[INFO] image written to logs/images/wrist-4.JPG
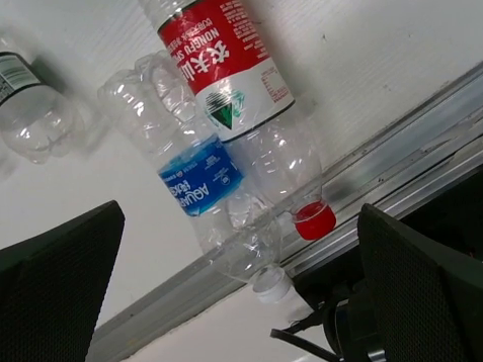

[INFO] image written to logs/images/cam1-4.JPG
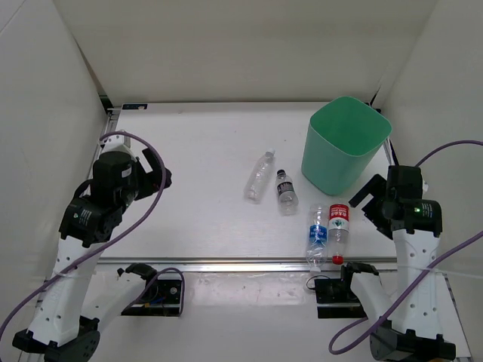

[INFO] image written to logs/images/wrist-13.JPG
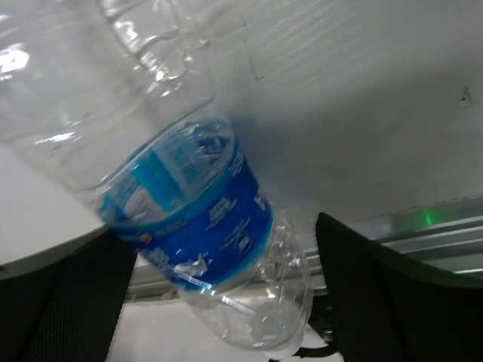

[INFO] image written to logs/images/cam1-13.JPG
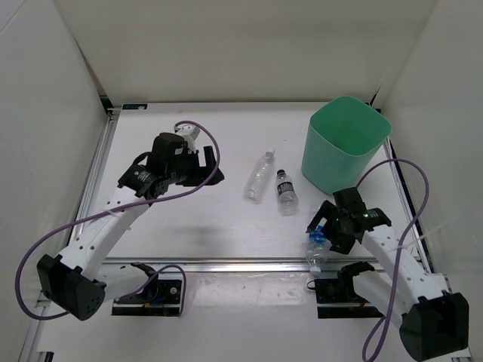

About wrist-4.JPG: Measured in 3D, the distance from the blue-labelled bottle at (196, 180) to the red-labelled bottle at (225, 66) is 9.0 centimetres.
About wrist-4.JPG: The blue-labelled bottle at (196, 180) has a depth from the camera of 30.2 centimetres.
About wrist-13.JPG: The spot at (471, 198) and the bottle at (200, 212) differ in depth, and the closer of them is the bottle at (200, 212).
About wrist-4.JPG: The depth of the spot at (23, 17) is 35.0 centimetres.
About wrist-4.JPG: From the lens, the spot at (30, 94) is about 32.4 centimetres away.
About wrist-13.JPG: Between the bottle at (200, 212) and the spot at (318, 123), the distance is 6.2 centimetres.
